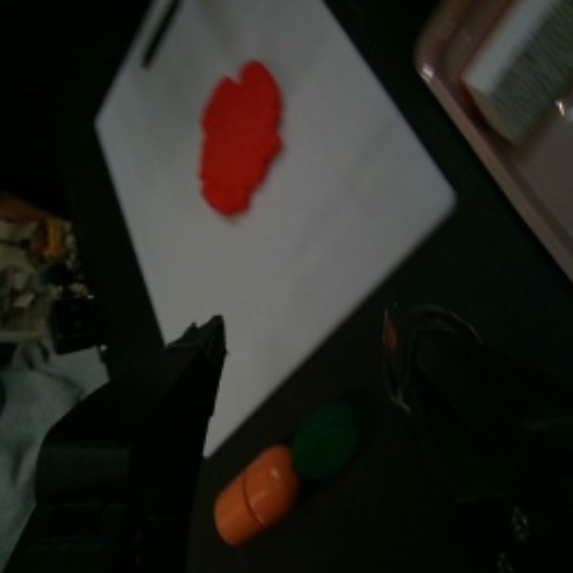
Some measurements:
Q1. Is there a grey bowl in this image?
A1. No.

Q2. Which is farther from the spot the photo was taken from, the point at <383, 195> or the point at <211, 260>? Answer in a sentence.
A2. That's the point at <211, 260>.

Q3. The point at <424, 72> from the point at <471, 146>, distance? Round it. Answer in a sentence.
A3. The distance is about 0.05 meters.

